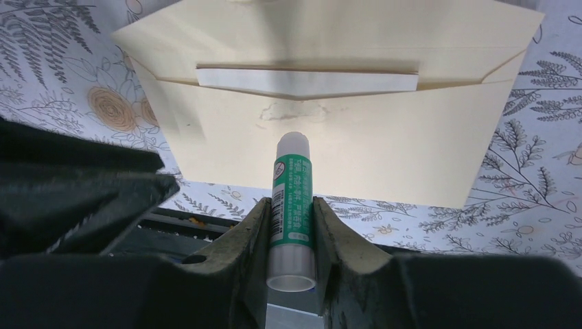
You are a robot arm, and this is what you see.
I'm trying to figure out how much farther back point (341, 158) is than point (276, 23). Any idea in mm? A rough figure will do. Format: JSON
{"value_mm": 50}
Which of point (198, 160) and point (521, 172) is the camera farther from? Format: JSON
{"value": "point (198, 160)"}
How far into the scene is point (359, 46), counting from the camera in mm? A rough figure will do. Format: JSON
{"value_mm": 153}
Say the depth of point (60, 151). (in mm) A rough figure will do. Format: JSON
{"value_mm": 151}
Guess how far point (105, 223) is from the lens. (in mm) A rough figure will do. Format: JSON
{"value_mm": 165}
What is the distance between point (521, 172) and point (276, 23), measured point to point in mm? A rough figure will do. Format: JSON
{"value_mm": 168}
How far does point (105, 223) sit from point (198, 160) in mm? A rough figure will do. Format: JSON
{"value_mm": 89}
